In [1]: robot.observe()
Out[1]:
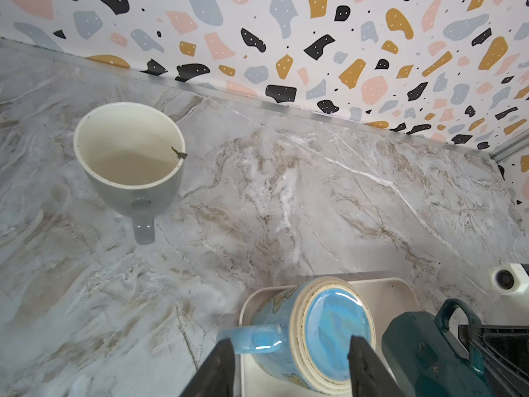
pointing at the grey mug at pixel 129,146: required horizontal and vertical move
left: 16.1 cm, then up: 2.4 cm
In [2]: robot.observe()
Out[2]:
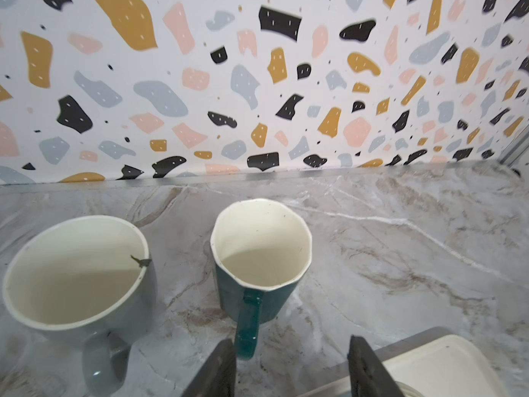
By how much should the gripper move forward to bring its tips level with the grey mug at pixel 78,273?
10.9 cm
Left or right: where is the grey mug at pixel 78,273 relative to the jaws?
left
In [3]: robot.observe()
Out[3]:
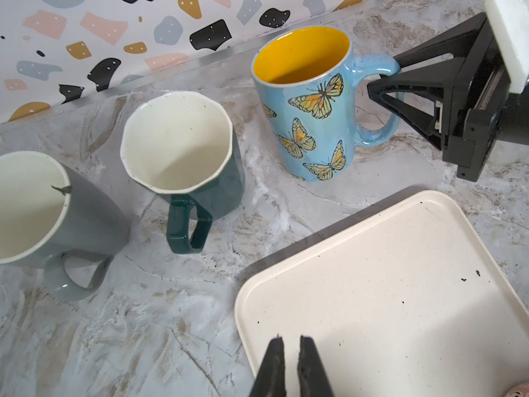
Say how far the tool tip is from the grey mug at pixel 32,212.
27.2 cm
